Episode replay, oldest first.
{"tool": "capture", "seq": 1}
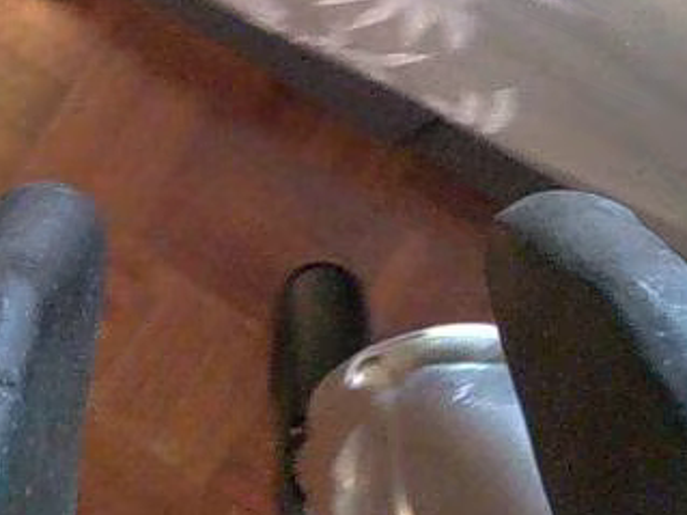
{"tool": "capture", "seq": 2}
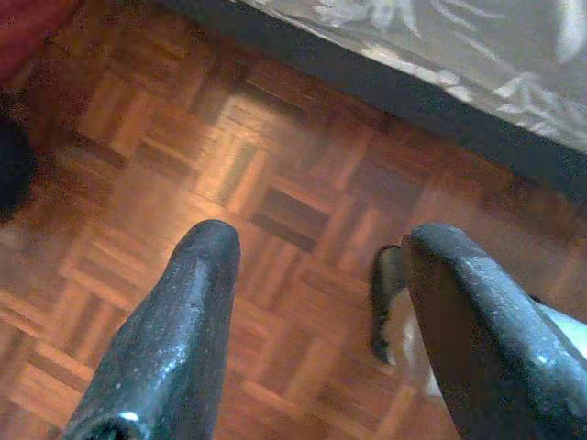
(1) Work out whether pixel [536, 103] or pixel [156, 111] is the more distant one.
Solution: Pixel [156, 111], I'd say.
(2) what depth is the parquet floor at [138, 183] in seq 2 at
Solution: It's 668 mm away.
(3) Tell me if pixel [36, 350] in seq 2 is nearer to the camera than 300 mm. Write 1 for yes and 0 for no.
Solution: 0
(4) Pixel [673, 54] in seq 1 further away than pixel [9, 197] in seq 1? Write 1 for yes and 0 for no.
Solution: 1
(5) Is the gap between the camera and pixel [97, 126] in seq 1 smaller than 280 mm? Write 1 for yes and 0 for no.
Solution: 0
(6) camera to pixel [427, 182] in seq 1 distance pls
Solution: It's roughly 675 mm from the lens.
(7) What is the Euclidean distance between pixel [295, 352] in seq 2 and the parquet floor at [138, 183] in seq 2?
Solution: Looks like 413 mm.
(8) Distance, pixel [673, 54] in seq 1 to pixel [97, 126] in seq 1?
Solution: The distance is about 459 mm.
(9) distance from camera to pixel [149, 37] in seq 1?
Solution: 651 mm from the camera.
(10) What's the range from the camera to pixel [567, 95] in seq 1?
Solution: Pixel [567, 95] in seq 1 sits about 365 mm away.
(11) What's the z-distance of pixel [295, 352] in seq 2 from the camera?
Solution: I'd say 661 mm.
